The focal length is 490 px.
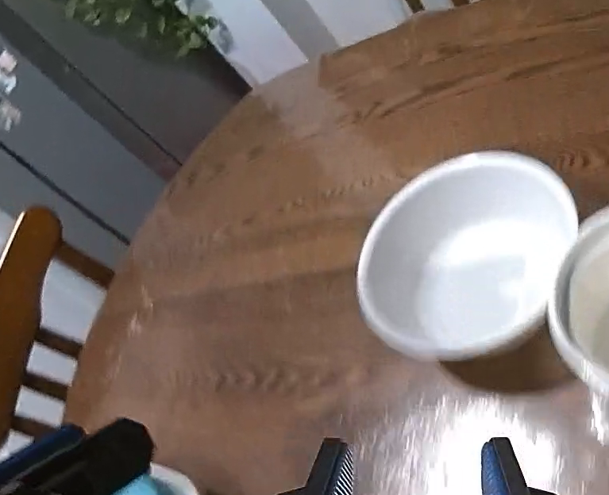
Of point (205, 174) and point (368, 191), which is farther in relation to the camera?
point (205, 174)

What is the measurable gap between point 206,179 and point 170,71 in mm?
889

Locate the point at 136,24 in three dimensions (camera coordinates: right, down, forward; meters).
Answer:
(-0.469, -0.597, 1.162)

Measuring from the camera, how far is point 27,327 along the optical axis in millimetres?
605

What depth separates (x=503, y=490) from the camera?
0.278 ft

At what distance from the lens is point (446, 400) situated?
235mm

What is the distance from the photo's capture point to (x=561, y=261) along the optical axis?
0.563 ft

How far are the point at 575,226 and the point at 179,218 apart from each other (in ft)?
1.48

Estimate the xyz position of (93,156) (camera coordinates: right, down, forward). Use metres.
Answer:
(-0.577, -0.257, 1.229)

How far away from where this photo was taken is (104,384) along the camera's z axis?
1.560ft

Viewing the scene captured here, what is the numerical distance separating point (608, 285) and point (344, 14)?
55.13 inches

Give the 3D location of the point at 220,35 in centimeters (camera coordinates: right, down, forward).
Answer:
(-27.1, -62.3, 133.9)

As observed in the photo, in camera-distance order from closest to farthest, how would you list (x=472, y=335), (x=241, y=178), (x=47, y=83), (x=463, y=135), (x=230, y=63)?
(x=472, y=335) < (x=463, y=135) < (x=241, y=178) < (x=47, y=83) < (x=230, y=63)

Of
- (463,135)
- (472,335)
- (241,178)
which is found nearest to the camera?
(472,335)

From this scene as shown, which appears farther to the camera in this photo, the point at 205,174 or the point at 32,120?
the point at 32,120

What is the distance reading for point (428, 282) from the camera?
0.27m

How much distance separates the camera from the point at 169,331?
1.436 feet

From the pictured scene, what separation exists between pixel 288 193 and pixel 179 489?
260 mm

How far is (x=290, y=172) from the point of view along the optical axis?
45.4 cm

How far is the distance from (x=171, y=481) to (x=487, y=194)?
0.27 meters

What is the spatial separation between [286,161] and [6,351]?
45.7cm

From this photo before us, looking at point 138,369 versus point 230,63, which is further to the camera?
point 230,63

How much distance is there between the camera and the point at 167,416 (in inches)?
14.72
